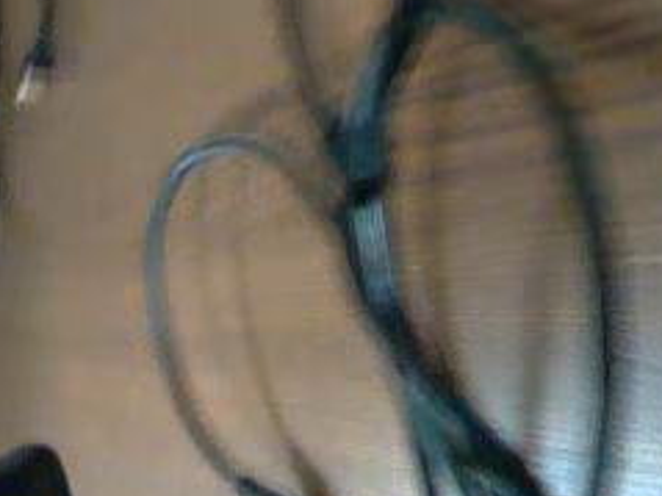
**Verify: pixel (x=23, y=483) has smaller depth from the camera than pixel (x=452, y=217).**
Yes

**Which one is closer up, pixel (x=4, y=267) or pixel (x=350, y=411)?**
Pixel (x=350, y=411)

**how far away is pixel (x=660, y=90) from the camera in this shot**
Approximately 0.169 meters

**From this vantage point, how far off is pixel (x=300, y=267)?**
Approximately 0.322 meters

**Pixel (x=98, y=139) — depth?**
Approximately 0.530 meters

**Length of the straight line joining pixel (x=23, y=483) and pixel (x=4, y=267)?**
Approximately 0.754 meters

